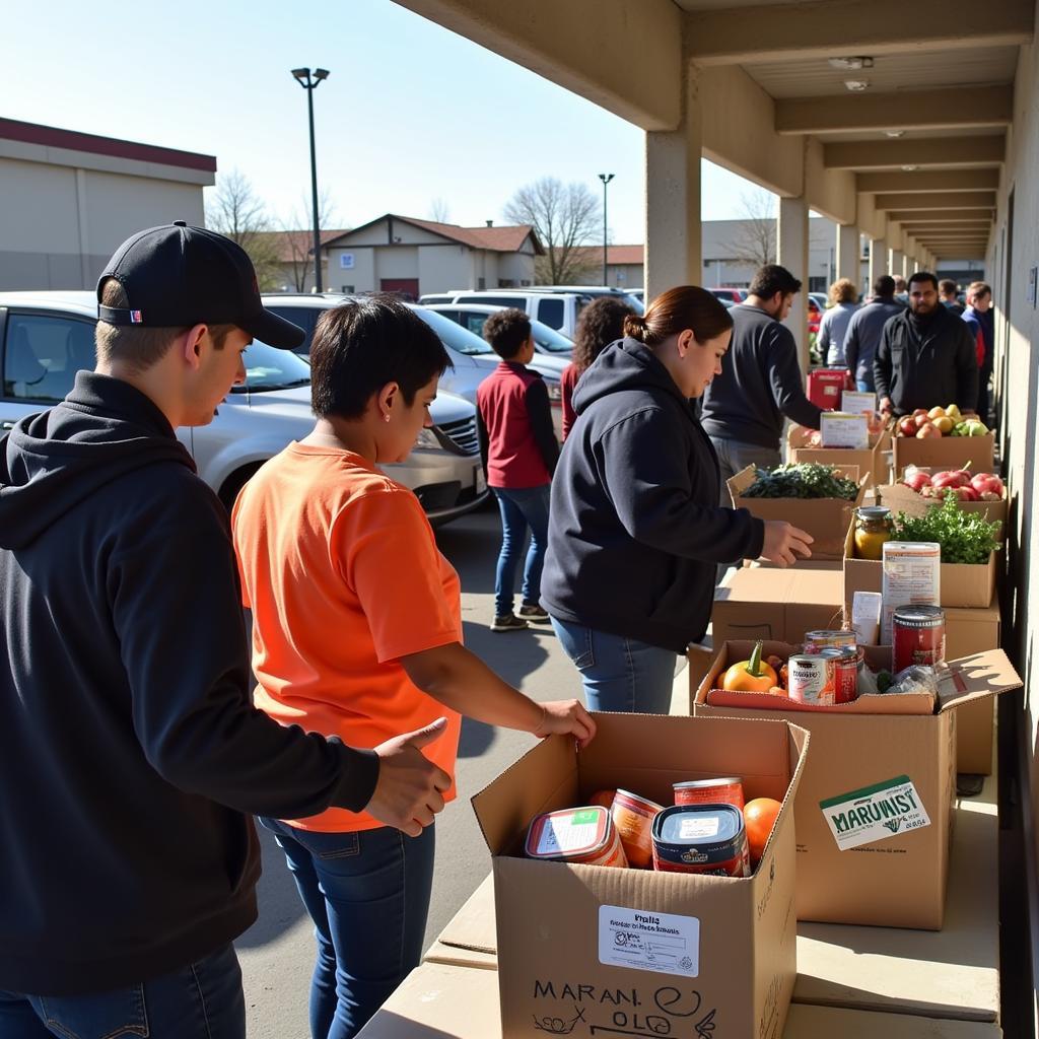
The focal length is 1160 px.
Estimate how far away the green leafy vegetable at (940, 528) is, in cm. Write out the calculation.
Opposite edges: (894, 516), (989, 562)
True size ~ 34.6 cm
Apparent size = sqrt((989 - 894)**2 + (562 - 516)**2) = 106 px
Depth = focal length * true size / apparent size = 1160 * 34.6 / 106 = 378.6 cm
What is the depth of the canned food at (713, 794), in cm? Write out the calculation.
Opposite edges: (673, 789), (744, 794)
True size ~ 13.1 cm
Apparent size = sqrt((744 - 673)**2 + (794 - 789)**2) = 71 px
Depth = focal length * true size / apparent size = 1160 * 13.1 / 71 = 214.0 cm
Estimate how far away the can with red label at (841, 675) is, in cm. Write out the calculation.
Opposite edges: (832, 647), (850, 703)
True size ~ 12.4 cm
Apparent size = sqrt((850 - 832)**2 + (703 - 647)**2) = 59 px
Depth = focal length * true size / apparent size = 1160 * 12.4 / 59 = 243.8 cm
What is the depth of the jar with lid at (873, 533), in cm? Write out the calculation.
Opposite edges: (873, 505), (873, 560)
True size ~ 17.9 cm
Apparent size = 560 - 505 = 55 px
Depth = focal length * true size / apparent size = 1160 * 17.9 / 55 = 377.5 cm
